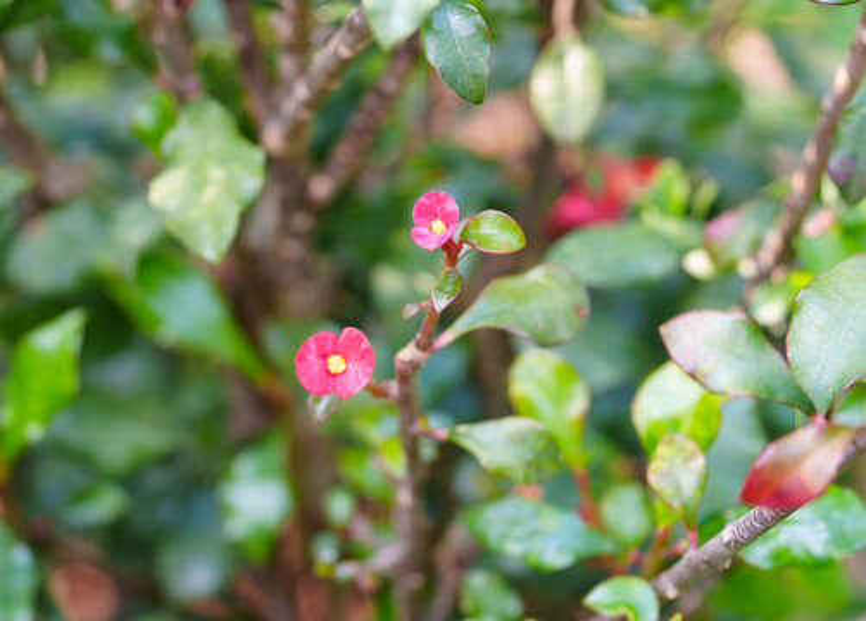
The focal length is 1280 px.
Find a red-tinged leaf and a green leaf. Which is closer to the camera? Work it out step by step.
Red-tinged leaf: at (797, 466), depth ≈ 32.7 cm
Green leaf: at (206, 180), depth ≈ 45.6 cm
Depths: 32.7 < 45.6
Closer: red-tinged leaf
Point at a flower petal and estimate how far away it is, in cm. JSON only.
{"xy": [354, 363], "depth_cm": 36.4}
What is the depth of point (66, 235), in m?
0.60
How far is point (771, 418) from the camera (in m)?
0.57
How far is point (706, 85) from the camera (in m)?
0.65
